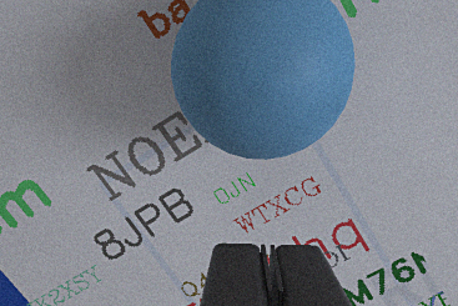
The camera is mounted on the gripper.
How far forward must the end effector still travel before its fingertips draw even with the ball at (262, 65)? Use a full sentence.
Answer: The ball at (262, 65) lies ahead of the gripper tips, along the gripper axis, by 0.091 m.
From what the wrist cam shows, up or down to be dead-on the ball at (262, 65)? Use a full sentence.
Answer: To point right at the ball at (262, 65), the image-frame shift for the gripper is up.
